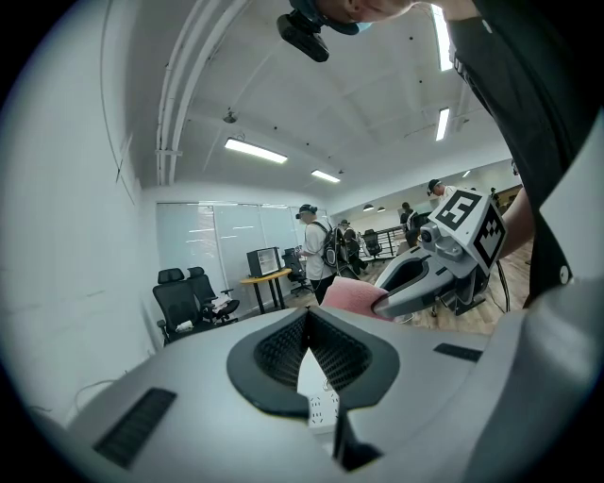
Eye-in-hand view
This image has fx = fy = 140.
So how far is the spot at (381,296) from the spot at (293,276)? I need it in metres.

3.42 metres

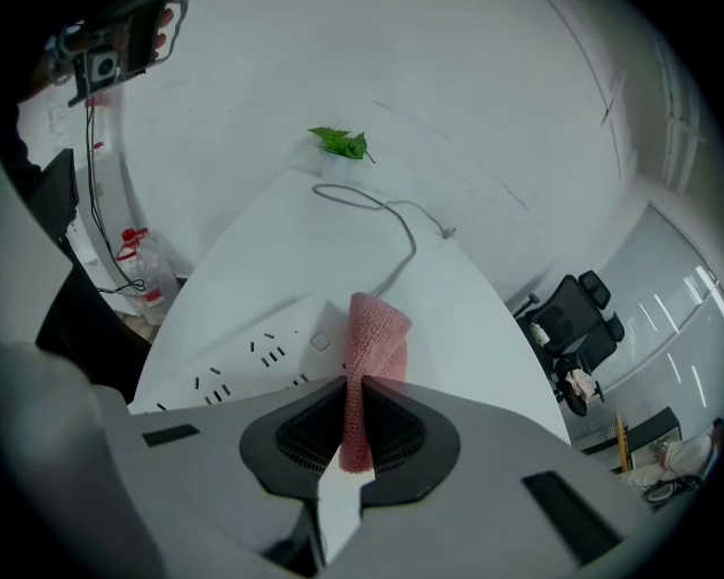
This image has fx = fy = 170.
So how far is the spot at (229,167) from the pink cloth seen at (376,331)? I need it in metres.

0.80 metres

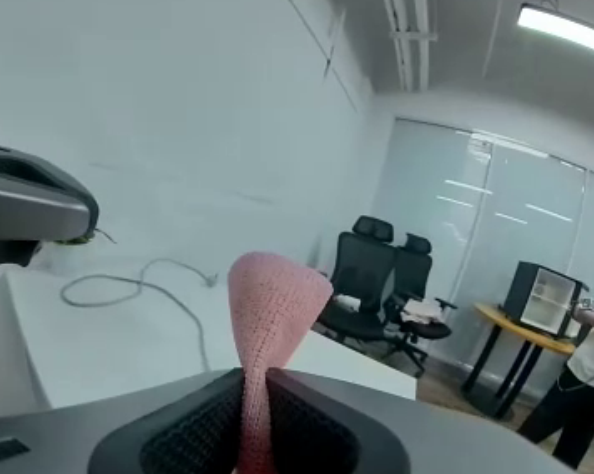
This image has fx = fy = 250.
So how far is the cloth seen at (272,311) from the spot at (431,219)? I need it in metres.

2.92 metres

